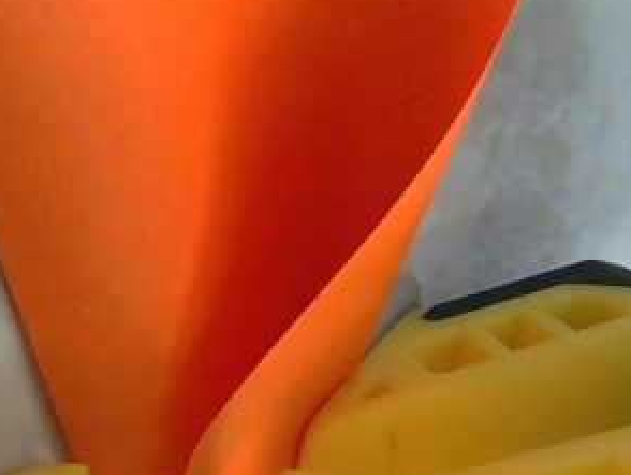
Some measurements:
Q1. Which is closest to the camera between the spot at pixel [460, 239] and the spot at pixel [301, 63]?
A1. The spot at pixel [301, 63]

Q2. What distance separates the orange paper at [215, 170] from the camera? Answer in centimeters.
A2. 9.8 cm

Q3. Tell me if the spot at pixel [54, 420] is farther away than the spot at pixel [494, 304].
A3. No

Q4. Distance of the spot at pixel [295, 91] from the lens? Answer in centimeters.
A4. 10.3 cm

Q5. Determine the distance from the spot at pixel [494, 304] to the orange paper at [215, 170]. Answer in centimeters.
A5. 6.2 cm

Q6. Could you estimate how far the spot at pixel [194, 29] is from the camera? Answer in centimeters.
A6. 9.1 cm

